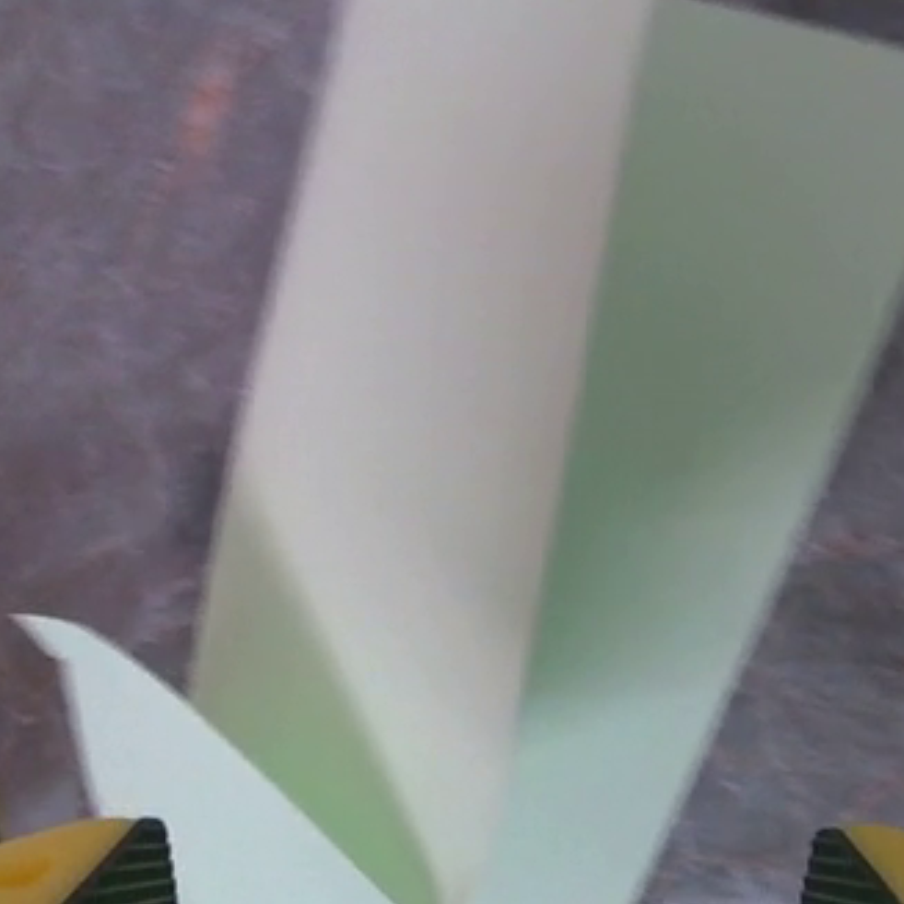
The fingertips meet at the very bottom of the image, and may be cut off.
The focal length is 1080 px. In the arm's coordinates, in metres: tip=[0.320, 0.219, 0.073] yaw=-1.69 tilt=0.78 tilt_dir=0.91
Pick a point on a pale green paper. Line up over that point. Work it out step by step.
Pale green paper: at (792, 156)
Spot straight below the gripper: (772, 718)
Gap right in the image: about 0.001 m
Gap up in the image: about 0.069 m
Image right, in the arm's axes = (cos(yaw), sin(yaw)) = (cos(-1.69), sin(-1.69)) = (-0.119, -0.993)
Image up, in the arm's axes = (-sin(yaw), cos(yaw)) = (0.993, -0.119)
Move = gap right * image right + gap up * image up = 0.001 * (-0.119, -0.993) + 0.069 * (0.993, -0.119) = (0.068, -0.009) m
New position = tip + move = (0.320, 0.219) + (0.068, -0.009) = (0.388, 0.210) m
Distance to move = sqrt(0.068^2 + (-0.009)^2) = 0.069 m
Lined up to begin with (within 0.02 m)? 0.069 >= 0.02, so no
